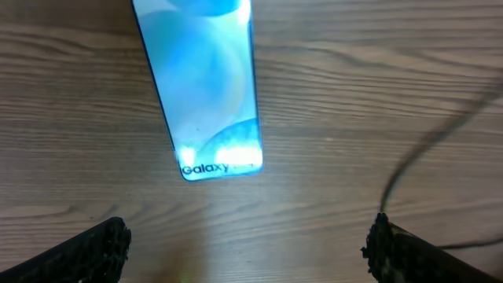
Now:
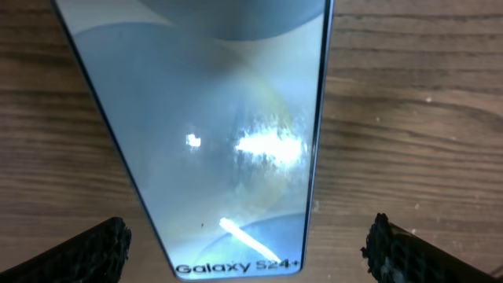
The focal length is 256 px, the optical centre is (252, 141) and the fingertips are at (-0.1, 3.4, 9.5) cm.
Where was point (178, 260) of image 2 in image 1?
[183, 162]
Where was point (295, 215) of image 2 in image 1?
[250, 120]
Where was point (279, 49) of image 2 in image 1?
[229, 21]
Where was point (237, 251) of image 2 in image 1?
[219, 153]
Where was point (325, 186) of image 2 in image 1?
[267, 104]
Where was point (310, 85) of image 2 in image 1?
[246, 40]
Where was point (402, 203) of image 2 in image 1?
[315, 117]
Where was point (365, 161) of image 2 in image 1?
[285, 86]
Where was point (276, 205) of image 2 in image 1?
[238, 113]
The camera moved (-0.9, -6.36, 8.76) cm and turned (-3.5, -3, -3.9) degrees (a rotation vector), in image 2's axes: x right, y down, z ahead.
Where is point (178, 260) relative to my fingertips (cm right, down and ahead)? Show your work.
Match in image 1: (183, 162)
Lens distortion: small
Corrected for the turn = (183, 162) rotated by (3.5, 3, 3.9) degrees = (197, 142)
Disparity in y = 142 − 260 = -118 px
Pixels from centre = 142 − 141 = 1 px
Depth = (focal length × move down − pixels from centre × move ahead) ÷ disparity = (256 × (-6.36) − 1 × 8.76) ÷ (-118) = (-1628.16 − 8.76) ÷ (-118) = -1636.92 ÷ (-118) = 13.9 cm
Right of the camera = (x − centre x) × depth ÷ focal length = (178 − 252) × 13.9 ÷ 256 = -4.0 cm
Down from the camera = (y − centre y) × depth ÷ focal length = (260 − 141) × 13.9 ÷ 256 = 6.5 cm
From the fingertips = (right, down, depth) − fingertips = (-4.0, 6.5, 13.9) − (-0.1, 3.4, 9.5) = (-3.9, 3.1, 4.4) cm
Is that point where the fingertips would close? no
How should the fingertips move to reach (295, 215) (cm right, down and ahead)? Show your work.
Match in image 1: (250, 120)
Lens distortion: small
Corrected for the turn = (250, 120) rotated by (3.5, 3, 3.9) degrees = (265, 105)
Disparity in y = 105 − 215 = -110 px
Pixels from centre = 105 − 141 = -36 px
Depth = (focal length × move down − pixels from centre × move ahead) ÷ disparity = (256 × (-6.36) − (-36) × 8.76) ÷ (-110) = (-1628.16 − (-315.36)) ÷ (-110) = -1312.8 ÷ (-110) = 11.9 cm
Right of the camera = (x − centre x) × depth ÷ focal length = (295 − 252) × 11.9 ÷ 256 = 2.0 cm
Down from the camera = (y − centre y) × depth ÷ focal length = (215 − 141) × 11.9 ÷ 256 = 3.4 cm
From the fingertips = (right, down, depth) − fingertips = (2.0, 3.4, 11.9) − (-0.1, 3.4, 9.5) = (2.1, 0.0, 2.4) cm
Is that point where the fingertips would close? no
